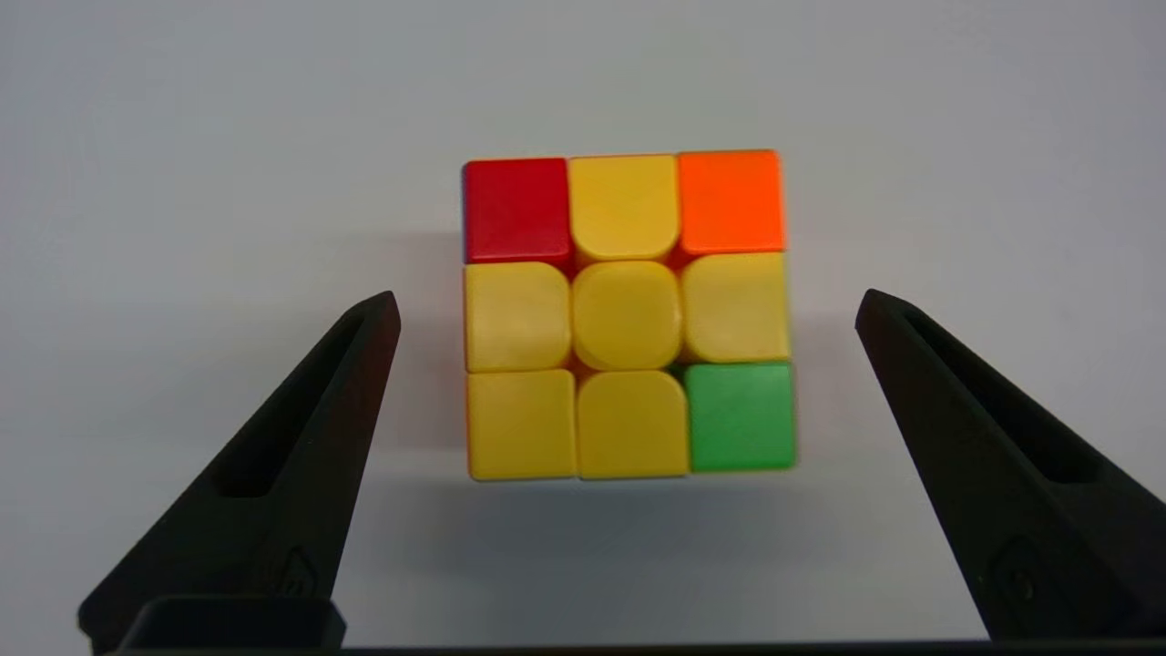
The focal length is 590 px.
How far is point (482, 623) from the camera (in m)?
0.157
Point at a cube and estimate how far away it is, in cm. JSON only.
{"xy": [742, 426], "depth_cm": 10.4}
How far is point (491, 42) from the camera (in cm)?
17.0
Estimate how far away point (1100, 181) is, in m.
0.169
